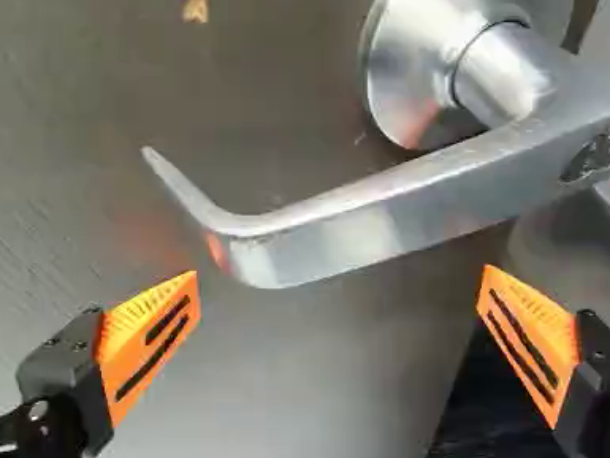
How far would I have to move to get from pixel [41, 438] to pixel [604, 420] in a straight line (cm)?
15.1 cm.
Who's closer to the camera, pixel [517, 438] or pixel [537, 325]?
Pixel [537, 325].
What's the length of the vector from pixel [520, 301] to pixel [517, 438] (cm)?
98.4 cm.
